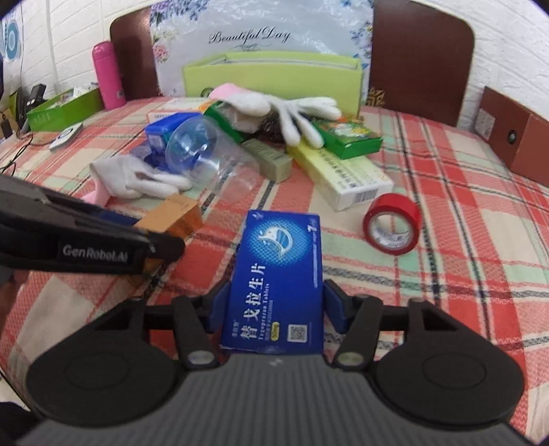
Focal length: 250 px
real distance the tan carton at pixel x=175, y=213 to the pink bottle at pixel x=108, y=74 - 577 millimetres
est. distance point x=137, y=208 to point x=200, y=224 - 78 millimetres
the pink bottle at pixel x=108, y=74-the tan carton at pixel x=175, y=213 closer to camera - the tan carton
